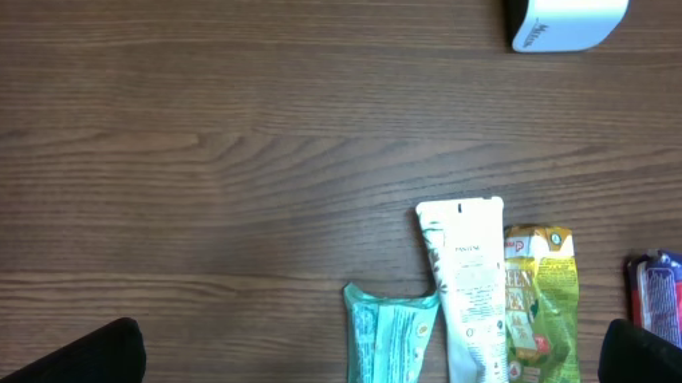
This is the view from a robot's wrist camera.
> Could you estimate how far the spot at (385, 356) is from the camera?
About 33.5 centimeters
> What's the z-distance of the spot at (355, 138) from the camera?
About 39.5 centimeters
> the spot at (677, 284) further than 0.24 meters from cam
Yes
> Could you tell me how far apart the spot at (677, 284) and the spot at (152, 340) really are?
About 42.6 centimeters
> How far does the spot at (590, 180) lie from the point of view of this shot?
About 39.0 centimeters
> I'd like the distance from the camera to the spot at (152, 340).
About 36.7 centimeters
